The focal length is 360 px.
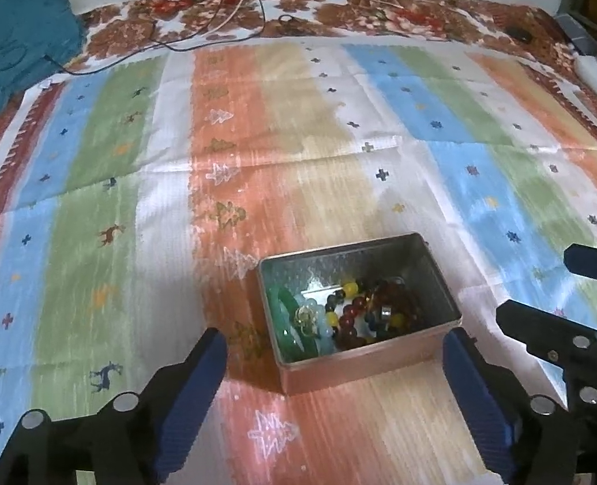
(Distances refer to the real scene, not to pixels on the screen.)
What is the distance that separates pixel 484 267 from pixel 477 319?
0.076 metres

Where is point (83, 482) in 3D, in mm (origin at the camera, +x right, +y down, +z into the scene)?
(-180, 190, 198)

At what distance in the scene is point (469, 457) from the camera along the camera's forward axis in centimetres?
22.2

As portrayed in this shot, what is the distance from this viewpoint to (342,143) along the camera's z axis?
46.3 centimetres

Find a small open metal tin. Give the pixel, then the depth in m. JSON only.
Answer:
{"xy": [434, 279], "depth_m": 0.275}

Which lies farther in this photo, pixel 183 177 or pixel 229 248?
pixel 183 177

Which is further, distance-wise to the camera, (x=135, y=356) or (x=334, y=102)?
(x=334, y=102)

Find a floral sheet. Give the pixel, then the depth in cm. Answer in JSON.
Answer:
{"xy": [385, 2], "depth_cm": 83.0}

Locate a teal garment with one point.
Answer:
(11, 42)

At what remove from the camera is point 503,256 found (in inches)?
14.11

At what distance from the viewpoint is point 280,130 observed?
483 mm

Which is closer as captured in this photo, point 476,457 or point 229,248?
point 476,457

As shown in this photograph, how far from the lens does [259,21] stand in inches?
29.43

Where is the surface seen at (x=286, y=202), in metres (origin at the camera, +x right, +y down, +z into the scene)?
(-0.013, -0.045, 0.402)

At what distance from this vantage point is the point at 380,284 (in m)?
0.329

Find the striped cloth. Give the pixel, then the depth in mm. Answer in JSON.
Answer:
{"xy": [316, 141], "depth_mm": 468}

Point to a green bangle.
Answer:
(288, 319)

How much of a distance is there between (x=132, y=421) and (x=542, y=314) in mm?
150

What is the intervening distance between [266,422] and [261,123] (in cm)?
39.7

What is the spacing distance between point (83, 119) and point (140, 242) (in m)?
0.327

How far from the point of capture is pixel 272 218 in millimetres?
387

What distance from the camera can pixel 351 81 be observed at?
1.911 feet
